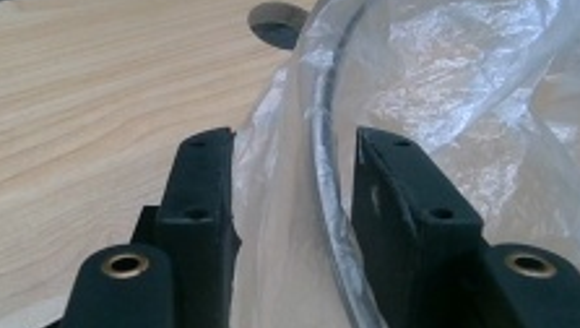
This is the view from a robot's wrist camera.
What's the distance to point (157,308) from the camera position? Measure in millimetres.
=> I'd estimate 62 mm.
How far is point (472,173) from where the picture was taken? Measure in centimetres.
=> 16.8 cm.
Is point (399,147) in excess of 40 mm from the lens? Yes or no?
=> Yes
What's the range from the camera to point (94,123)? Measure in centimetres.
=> Roughly 27.6 cm from the viewpoint.
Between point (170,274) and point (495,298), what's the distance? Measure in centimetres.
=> Around 3.8 cm.
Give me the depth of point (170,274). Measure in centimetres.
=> I'd estimate 6.8 cm.
